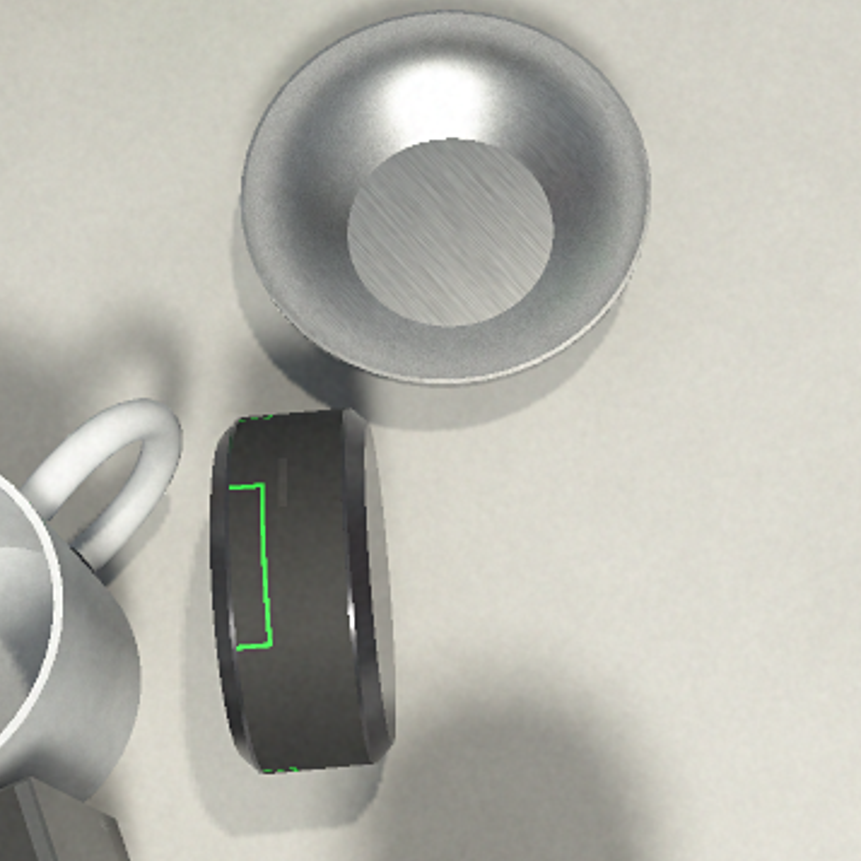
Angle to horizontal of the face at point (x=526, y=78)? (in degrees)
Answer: About 46°.
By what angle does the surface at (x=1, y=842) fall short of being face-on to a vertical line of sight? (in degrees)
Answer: About 0°.
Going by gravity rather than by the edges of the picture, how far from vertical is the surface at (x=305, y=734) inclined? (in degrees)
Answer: About 27°.
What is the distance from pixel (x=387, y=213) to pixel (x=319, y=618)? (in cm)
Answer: About 15.4 centimetres.
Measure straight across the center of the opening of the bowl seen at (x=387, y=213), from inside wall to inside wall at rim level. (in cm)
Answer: About 10.8 centimetres.
